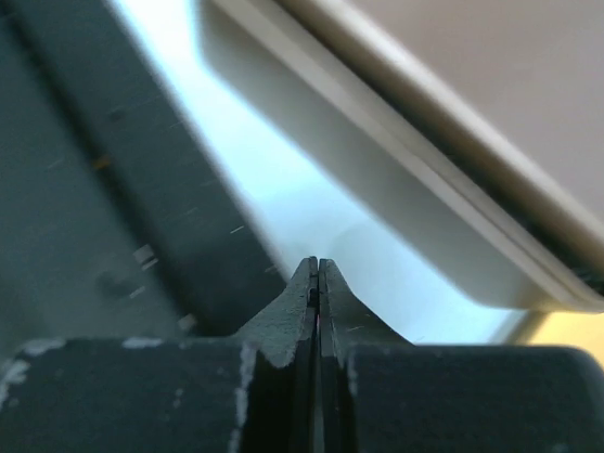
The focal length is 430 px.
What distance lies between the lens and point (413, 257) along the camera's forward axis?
17.3 cm

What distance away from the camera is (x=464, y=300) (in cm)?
17.4

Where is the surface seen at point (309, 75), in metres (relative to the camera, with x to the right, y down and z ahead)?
(0.002, -0.044, 0.122)

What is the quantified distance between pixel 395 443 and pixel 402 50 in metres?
0.099

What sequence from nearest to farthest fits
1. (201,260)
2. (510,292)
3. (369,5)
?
1. (369,5)
2. (510,292)
3. (201,260)

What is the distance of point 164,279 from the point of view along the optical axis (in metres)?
0.155

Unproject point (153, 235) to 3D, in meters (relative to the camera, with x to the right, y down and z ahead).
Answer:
(-0.055, 0.003, 0.160)

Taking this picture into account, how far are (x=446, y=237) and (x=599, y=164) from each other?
0.162 ft

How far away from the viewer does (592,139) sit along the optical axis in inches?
4.54

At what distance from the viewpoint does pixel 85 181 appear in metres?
0.154

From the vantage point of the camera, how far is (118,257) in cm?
15.1

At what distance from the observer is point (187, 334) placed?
5.96 inches

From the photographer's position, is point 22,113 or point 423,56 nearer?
point 423,56

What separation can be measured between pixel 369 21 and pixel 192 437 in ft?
0.344

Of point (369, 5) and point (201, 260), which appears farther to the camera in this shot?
point (201, 260)

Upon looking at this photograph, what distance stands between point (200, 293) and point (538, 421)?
0.142 metres

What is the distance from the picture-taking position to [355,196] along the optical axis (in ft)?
0.557

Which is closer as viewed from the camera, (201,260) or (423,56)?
(423,56)

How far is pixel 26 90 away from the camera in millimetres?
156

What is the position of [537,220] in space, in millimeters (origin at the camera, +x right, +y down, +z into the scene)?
(64, -2, 111)

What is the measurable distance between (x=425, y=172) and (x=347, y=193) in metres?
0.056

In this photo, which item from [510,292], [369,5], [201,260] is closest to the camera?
[369,5]

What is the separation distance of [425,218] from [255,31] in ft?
0.263
